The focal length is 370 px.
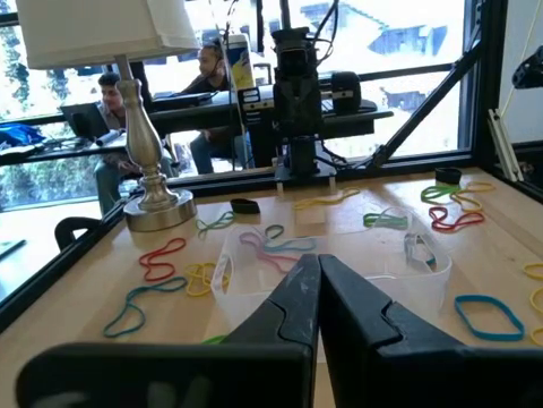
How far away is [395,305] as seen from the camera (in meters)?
0.073

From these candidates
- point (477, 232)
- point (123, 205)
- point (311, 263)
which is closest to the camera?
point (311, 263)

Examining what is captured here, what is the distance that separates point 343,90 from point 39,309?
50.7 centimetres

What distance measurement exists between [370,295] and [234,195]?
2.276 ft

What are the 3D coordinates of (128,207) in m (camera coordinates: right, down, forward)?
(-0.254, 0.007, 0.662)

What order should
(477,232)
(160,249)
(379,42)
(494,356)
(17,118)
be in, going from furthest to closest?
(17,118) > (379,42) > (160,249) > (477,232) > (494,356)

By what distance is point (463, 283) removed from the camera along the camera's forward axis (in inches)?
14.94

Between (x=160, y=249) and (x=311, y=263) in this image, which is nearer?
(x=311, y=263)

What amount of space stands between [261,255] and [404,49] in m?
2.420

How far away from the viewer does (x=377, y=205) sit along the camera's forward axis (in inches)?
24.07

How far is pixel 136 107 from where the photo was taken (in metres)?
0.597

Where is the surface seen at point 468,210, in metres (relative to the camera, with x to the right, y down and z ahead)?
(0.300, 0.010, 0.543)

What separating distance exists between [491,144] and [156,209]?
0.630 m

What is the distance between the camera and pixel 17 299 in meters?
0.452

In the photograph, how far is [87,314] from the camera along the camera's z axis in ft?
1.406

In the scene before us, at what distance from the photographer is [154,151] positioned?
2.056 ft

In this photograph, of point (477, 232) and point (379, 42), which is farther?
point (379, 42)

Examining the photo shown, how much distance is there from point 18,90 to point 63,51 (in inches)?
112.31

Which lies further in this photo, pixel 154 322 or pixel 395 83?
pixel 395 83

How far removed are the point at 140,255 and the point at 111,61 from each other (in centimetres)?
29.3

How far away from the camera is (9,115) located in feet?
9.400

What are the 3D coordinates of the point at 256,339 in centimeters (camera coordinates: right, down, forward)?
(-0.2, 2.2, 6.0)

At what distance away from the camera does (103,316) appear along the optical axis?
41.9 centimetres
